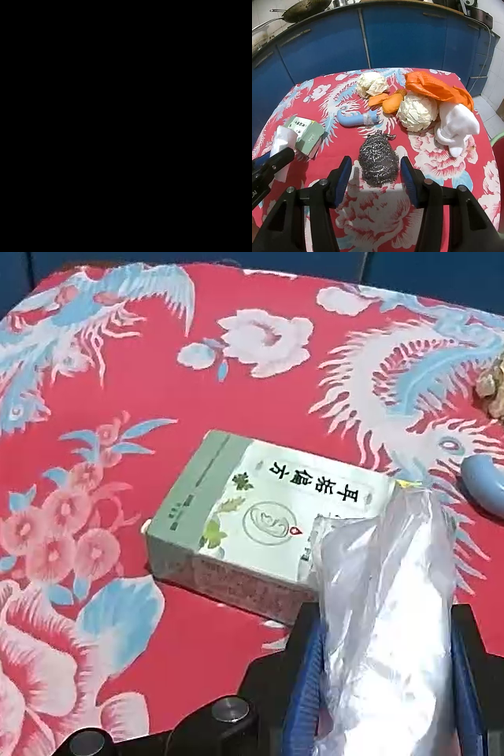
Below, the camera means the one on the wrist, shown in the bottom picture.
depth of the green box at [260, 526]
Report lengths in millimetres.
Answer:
160 millimetres from the camera.
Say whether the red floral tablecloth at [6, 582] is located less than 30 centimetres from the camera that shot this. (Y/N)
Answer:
Y
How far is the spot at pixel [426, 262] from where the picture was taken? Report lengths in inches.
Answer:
Depth: 20.8 inches.
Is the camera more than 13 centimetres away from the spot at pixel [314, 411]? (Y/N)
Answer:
Y
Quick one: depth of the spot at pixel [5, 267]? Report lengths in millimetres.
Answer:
411 millimetres.
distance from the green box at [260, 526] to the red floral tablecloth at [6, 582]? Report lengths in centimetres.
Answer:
Best guess: 10.6 centimetres.
